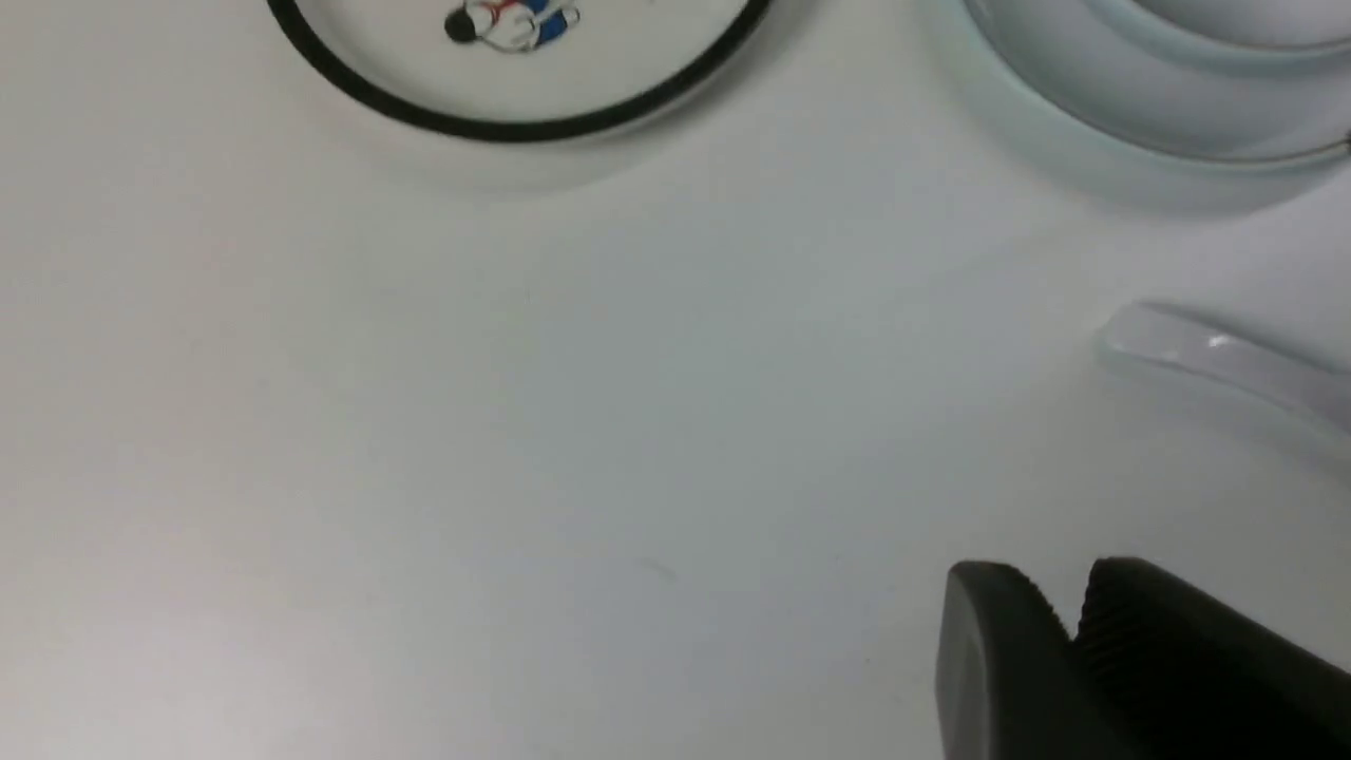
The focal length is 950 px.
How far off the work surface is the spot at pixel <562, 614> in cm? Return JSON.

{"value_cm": 0.0}

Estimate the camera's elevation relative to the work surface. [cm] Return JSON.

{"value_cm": 30.2}

